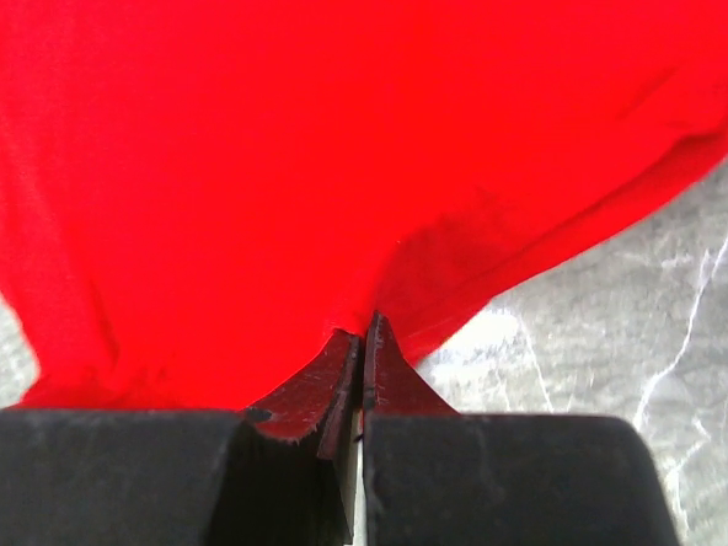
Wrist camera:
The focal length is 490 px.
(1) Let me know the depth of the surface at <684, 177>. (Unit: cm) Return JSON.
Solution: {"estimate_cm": 20.9}
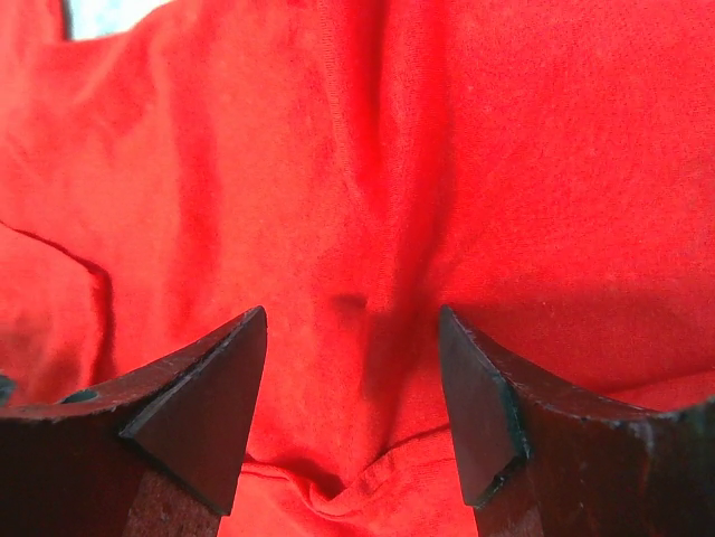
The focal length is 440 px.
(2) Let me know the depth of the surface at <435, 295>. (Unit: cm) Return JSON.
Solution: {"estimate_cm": 14.8}
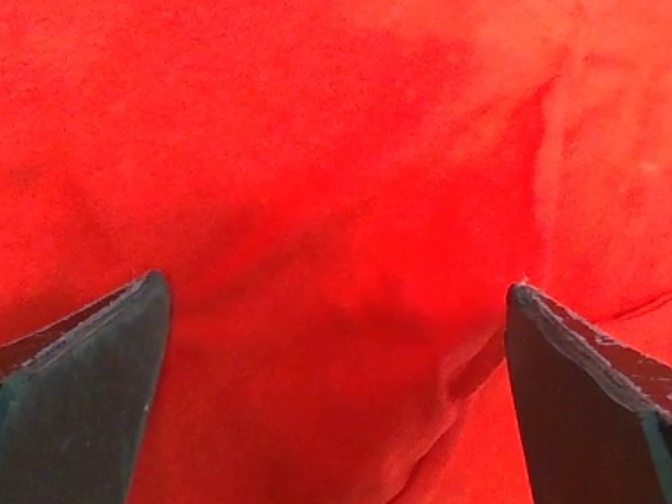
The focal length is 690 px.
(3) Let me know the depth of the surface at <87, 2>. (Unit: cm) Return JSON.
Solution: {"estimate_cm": 13.9}
